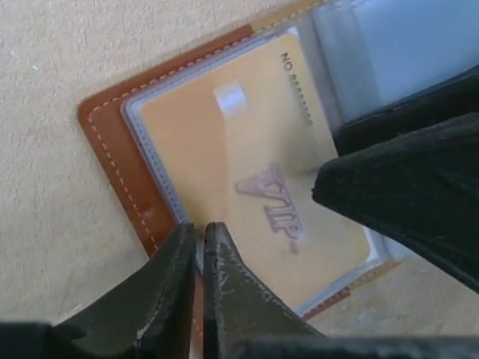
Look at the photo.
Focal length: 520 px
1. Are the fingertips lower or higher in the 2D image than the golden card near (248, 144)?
lower
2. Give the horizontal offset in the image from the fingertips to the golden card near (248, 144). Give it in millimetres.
right 15
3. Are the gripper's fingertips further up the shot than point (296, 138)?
no
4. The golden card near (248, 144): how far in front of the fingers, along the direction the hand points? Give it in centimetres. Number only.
2.6
